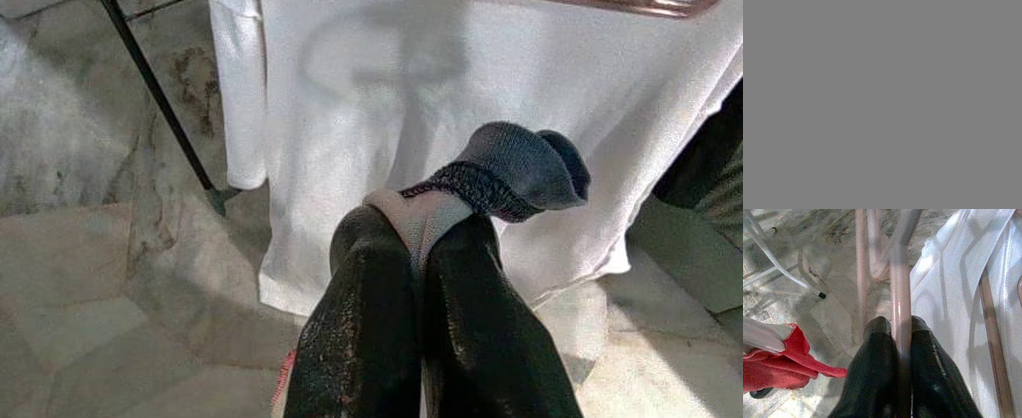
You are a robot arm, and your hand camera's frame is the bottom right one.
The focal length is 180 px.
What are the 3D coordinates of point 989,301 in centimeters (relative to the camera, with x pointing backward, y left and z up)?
(-15.9, -9.9, 1.0)

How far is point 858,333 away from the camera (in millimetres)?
818

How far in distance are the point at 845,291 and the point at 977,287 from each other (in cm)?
78.6

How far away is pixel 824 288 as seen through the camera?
0.90 meters

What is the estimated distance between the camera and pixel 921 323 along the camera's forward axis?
7.7 cm

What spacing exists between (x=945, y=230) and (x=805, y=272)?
0.84 metres

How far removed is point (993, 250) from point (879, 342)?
0.14 m

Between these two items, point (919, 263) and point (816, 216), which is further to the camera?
point (816, 216)

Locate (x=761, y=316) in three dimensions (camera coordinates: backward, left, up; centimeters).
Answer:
(-83.4, 57.2, -2.2)

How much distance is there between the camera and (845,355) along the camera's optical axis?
776 mm

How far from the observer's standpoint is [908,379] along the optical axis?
0.07 metres

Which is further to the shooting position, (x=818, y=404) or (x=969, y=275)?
(x=818, y=404)

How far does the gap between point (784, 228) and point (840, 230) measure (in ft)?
1.07

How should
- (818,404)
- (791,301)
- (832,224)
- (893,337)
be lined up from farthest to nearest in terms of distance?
(832,224), (791,301), (818,404), (893,337)

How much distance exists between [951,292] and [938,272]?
0.06 m

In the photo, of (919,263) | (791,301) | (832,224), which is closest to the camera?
(919,263)

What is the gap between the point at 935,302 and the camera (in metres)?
0.25

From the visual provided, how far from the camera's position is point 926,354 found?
0.204 feet

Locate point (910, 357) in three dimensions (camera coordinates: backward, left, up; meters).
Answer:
(-0.066, -0.011, -0.017)

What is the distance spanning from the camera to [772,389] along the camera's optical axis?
71.6cm

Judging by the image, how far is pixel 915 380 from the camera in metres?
0.06

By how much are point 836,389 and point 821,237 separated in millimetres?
833

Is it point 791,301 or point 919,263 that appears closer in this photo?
point 919,263
